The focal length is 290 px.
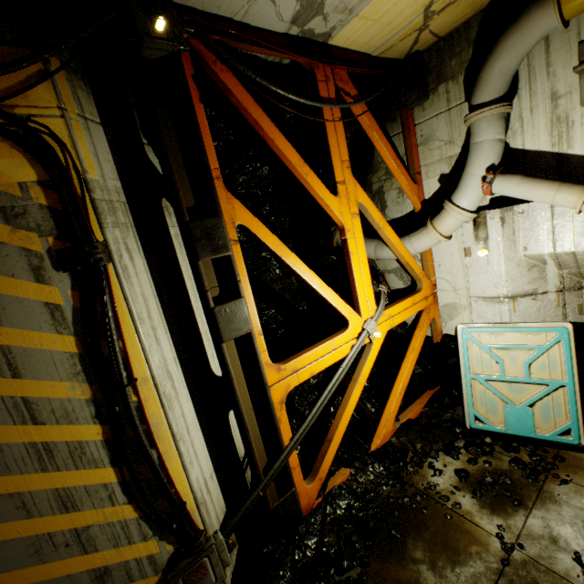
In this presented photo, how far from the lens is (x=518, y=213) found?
483 centimetres

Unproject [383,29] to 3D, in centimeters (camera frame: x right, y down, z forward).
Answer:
(143, -410, 457)

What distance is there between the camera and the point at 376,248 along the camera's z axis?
21.2ft

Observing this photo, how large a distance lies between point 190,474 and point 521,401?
5.45 metres

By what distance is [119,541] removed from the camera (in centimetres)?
304

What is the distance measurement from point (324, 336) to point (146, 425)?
443 centimetres

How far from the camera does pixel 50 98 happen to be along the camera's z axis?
8.67 feet

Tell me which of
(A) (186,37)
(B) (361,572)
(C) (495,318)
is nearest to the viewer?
(A) (186,37)

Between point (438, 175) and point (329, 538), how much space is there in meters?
6.64

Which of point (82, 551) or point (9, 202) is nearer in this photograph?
point (9, 202)

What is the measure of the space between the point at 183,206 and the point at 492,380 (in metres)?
5.87

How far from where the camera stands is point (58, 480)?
273cm

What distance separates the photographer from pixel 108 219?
9.71 feet

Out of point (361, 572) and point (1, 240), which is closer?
point (1, 240)

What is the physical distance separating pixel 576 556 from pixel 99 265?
6.22m

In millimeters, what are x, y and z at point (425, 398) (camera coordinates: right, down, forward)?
(2983, 2372, 6516)

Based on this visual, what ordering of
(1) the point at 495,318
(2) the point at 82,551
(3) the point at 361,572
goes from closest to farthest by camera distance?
(2) the point at 82,551
(3) the point at 361,572
(1) the point at 495,318

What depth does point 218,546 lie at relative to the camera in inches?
139

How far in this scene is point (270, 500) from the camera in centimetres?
429

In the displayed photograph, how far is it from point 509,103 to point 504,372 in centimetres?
434

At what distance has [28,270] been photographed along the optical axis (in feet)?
8.46

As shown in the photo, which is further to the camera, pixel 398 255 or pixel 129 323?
pixel 398 255

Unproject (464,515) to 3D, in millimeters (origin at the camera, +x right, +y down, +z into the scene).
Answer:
(2484, 3205, 4195)
